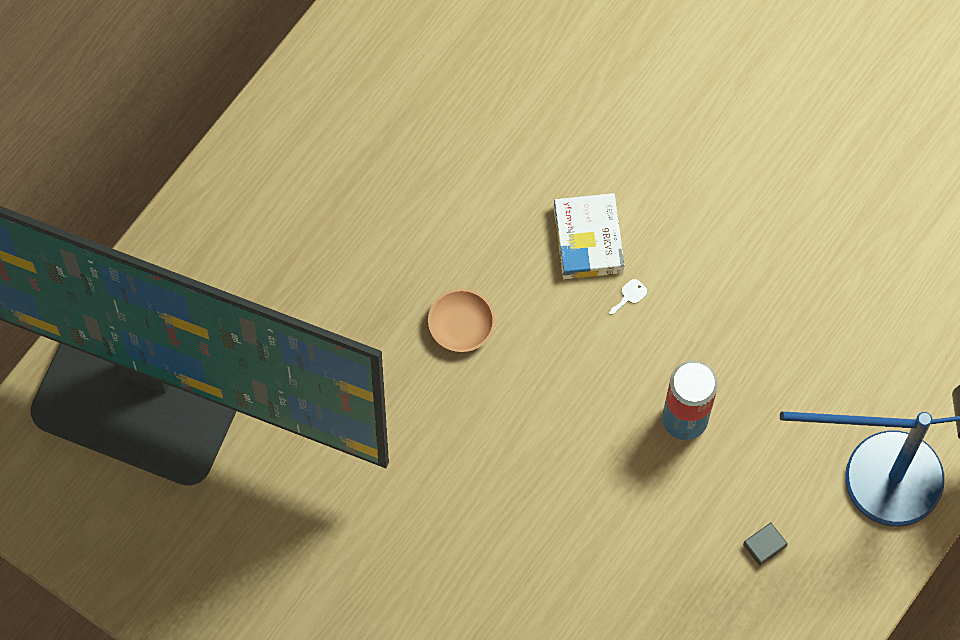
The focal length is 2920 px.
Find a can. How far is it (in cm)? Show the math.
Pixel: (689, 400)
Edges: (667, 394), (712, 405)
Apparent span = √((712 − 667)² + (405 − 394)²) = 46 px
Actual span ≈ 5.1 cm
Depth = focal length × actual span ÷ apparent span = 2920 × 5.1 ÷ 46 = 323.7 cm
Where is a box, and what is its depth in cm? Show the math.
Pixel: (588, 236)
Edges: (583, 196), (594, 275)
Apparent span = √((594 − 583)² + (275 − 196)²) = 80 px
Actual span ≈ 9.6 cm
Depth = focal length × actual span ÷ apparent span = 2920 × 9.6 ÷ 80 = 350.4 cm
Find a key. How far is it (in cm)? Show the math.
Pixel: (631, 294)
Edges: (611, 314), (641, 284)
Apparent span = √((641 − 611)² + (314 − 284)²) = 42 px
Actual span ≈ 5.0 cm
Depth = focal length × actual span ÷ apparent span = 2920 × 5.0 ÷ 42 = 347.6 cm
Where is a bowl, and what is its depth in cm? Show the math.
Pixel: (461, 320)
Edges: (428, 320), (494, 320)
Apparent span = 494 − 428 = 66 px
Actual span ≈ 7.6 cm
Depth = focal length × actual span ÷ apparent span = 2920 × 7.6 ÷ 66 = 336.2 cm
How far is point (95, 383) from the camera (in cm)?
334.8
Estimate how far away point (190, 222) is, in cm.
342.7
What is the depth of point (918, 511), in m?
3.302
